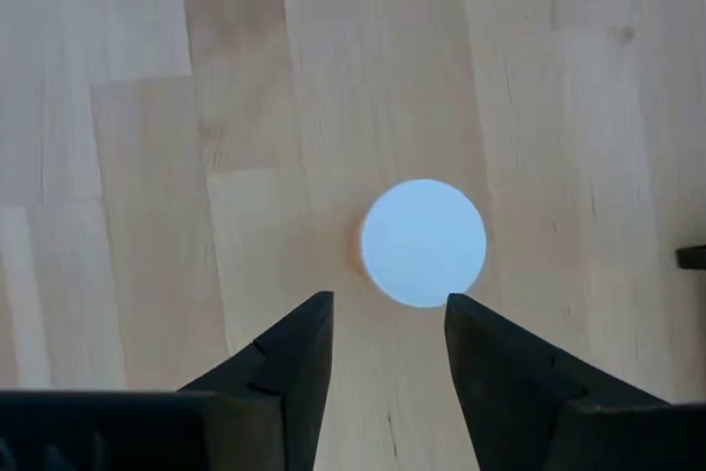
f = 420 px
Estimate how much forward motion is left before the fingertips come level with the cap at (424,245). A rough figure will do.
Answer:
0.04 m
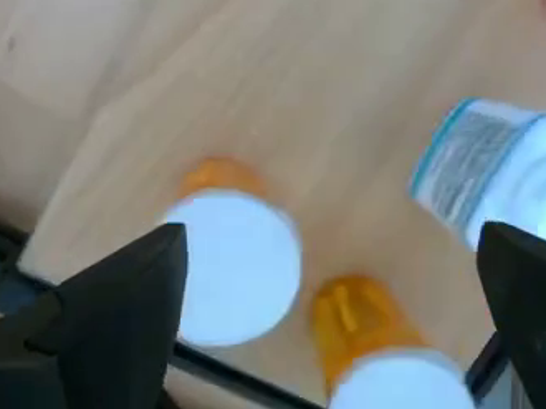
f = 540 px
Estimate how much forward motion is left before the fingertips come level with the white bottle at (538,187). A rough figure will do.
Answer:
0.04 m
